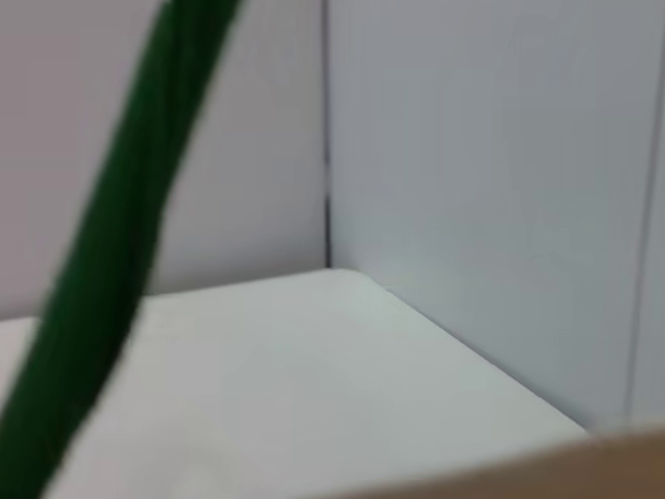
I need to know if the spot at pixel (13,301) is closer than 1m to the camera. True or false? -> True.
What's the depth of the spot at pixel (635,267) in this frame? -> 50.4cm.
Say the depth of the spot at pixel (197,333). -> 71.3cm.
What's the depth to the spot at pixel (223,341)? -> 69.5cm.
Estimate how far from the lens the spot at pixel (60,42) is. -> 70.5cm.
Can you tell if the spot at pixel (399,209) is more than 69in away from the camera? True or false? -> False.
